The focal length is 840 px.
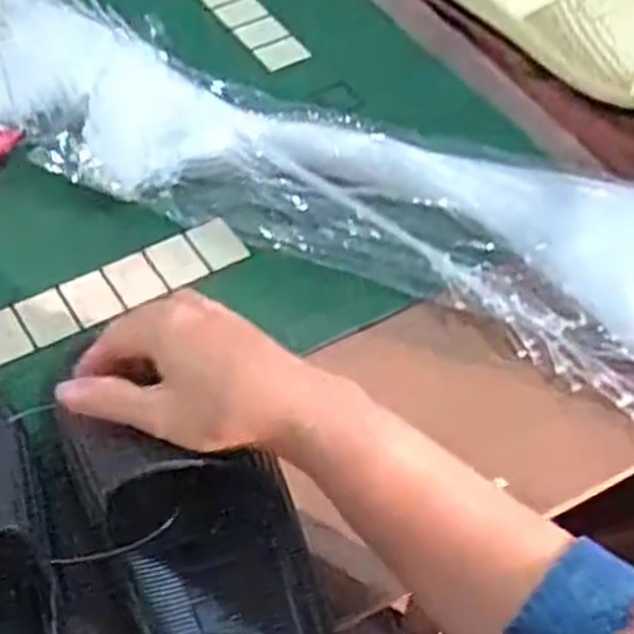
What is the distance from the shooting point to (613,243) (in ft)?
1.870

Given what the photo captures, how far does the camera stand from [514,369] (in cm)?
52.7

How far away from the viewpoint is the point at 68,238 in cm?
56.7

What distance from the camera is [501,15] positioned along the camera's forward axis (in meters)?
0.753

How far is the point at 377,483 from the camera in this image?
1.177 ft

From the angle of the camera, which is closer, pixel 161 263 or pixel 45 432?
pixel 45 432

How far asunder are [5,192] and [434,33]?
0.363 m

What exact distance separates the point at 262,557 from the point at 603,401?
0.751 ft

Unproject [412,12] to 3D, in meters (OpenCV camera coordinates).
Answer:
(0.073, -0.244, 0.737)

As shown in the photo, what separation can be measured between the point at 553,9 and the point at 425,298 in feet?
1.055

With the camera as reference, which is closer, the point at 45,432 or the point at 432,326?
the point at 45,432

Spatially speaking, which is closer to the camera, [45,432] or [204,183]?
[45,432]

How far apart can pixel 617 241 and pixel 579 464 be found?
14.9cm

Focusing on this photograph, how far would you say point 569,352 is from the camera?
0.526 m

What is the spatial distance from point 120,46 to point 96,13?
4.1 centimetres

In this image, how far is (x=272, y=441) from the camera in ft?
1.199

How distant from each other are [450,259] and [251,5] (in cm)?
31.8

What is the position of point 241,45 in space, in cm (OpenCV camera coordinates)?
(-6.4, -21.5, 70.0)

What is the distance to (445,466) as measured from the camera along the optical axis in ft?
1.194

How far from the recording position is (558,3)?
736 mm

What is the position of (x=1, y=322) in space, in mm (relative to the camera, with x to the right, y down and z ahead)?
(-197, 3, 508)

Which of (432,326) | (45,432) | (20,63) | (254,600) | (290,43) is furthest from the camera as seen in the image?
(290,43)

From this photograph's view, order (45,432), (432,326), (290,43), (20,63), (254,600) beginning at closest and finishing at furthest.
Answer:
(254,600), (45,432), (432,326), (20,63), (290,43)
